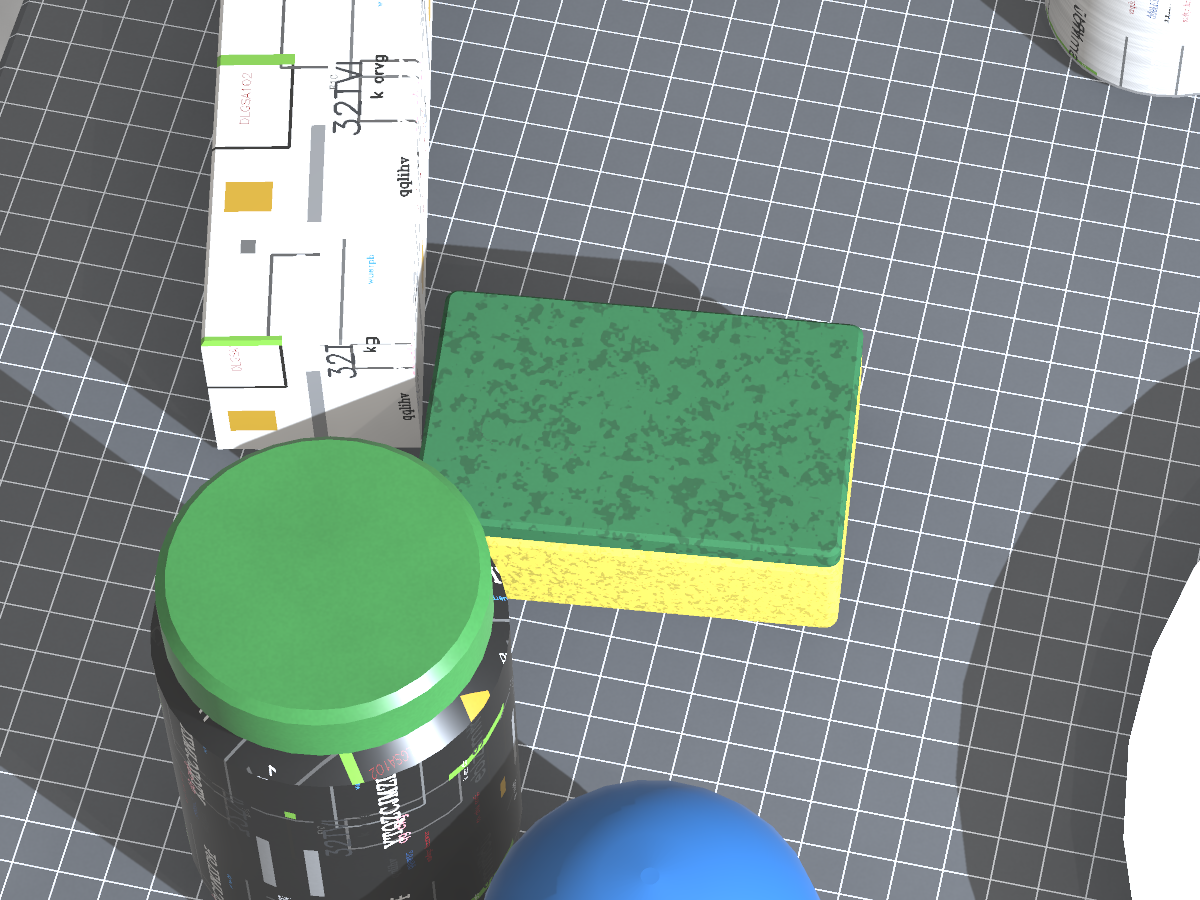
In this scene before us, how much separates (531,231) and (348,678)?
19.4cm

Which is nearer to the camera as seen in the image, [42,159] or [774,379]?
[774,379]

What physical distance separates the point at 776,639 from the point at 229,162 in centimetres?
15.1

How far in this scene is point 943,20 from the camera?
100.2cm

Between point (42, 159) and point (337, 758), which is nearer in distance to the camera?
point (337, 758)

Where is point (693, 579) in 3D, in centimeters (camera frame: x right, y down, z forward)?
(1.9, 2.6, 90.6)

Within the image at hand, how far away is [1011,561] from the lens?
0.926 metres

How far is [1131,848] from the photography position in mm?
862

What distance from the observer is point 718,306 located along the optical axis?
0.961 meters

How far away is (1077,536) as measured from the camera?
3.047 ft

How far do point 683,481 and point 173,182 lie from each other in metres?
0.151

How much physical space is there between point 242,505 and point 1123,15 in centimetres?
25.0

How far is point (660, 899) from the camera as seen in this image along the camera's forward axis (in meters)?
0.811

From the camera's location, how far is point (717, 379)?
0.914 metres

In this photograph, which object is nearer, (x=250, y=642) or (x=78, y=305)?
(x=250, y=642)

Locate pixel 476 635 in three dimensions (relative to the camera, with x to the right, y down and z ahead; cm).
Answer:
(-2.2, 3.3, 80.9)

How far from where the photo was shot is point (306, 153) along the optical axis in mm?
935
